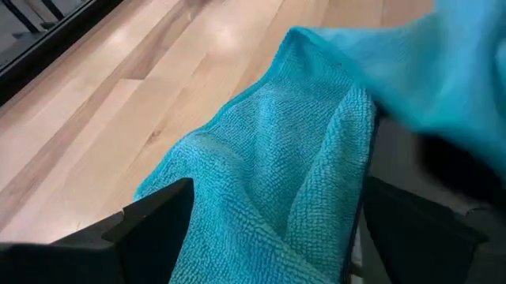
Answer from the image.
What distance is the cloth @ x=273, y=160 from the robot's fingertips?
Approximately 2.6 centimeters
